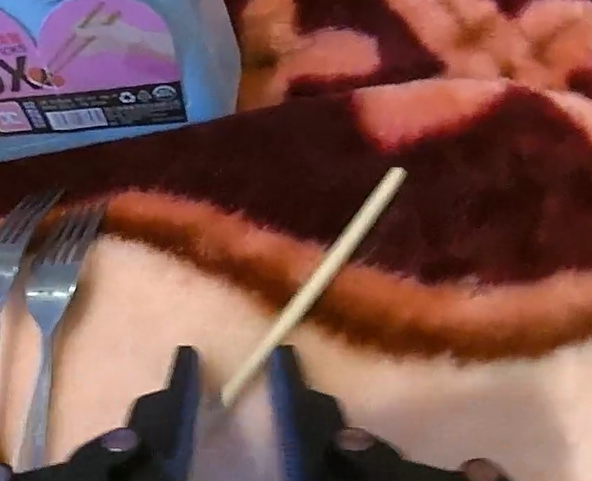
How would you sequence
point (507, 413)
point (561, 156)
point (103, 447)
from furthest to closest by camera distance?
point (561, 156) > point (507, 413) > point (103, 447)

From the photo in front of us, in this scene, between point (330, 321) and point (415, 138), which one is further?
point (415, 138)

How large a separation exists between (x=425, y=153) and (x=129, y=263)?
4.38 inches

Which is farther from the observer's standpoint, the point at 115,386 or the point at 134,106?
the point at 134,106

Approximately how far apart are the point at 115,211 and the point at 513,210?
0.472 ft

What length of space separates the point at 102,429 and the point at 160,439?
0.06m

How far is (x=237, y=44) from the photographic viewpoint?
0.636 feet

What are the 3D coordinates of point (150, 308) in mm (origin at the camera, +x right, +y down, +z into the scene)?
(-48, 23, 136)

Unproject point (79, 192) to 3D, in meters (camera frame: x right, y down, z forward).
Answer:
(-0.090, -0.021, 0.164)

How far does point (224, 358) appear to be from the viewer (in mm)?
127

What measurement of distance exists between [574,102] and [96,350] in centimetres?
20.7

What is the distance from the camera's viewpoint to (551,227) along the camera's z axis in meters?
0.13

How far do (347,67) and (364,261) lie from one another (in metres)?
0.10

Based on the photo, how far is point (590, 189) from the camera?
131 mm

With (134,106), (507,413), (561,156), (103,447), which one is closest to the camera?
(103,447)

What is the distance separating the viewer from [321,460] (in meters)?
0.07

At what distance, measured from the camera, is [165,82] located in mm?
149

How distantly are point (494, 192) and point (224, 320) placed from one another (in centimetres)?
9.9

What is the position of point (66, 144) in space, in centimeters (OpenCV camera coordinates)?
(-10.3, -4.5, 17.3)

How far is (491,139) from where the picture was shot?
14.4cm

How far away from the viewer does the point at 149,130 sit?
0.17 metres

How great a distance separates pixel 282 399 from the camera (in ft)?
0.31
